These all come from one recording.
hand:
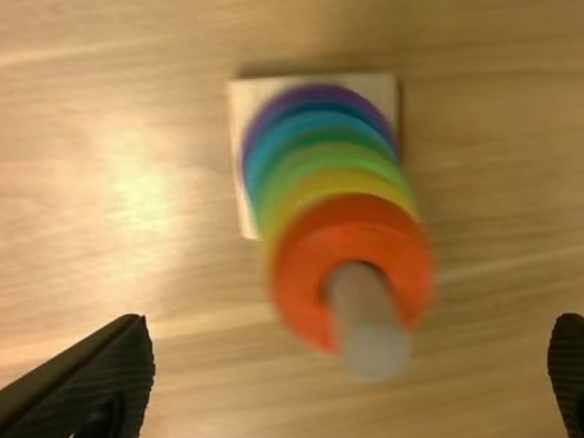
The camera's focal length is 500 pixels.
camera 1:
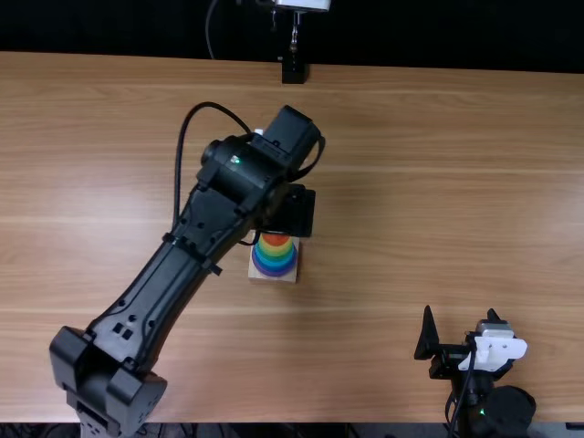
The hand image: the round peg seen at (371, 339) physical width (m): 0.014
